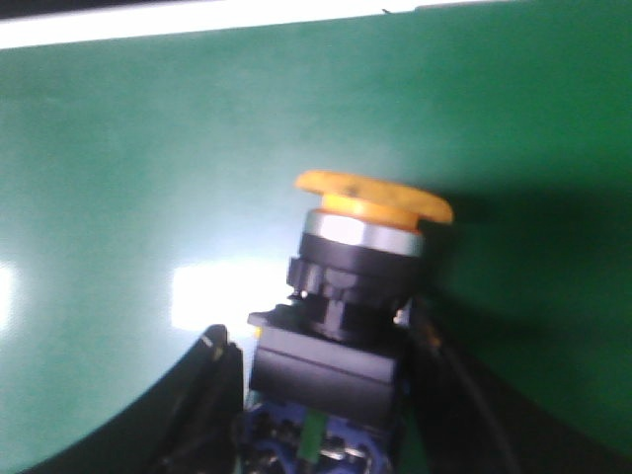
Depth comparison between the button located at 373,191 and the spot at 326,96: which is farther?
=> The spot at 326,96
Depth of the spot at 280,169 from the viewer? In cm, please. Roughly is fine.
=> About 14cm
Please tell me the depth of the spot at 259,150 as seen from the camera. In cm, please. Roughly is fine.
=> About 14cm
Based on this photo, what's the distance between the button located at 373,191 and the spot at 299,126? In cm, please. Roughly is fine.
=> About 5cm
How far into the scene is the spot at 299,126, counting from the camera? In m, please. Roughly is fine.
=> About 0.14m
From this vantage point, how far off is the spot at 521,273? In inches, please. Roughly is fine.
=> About 5in
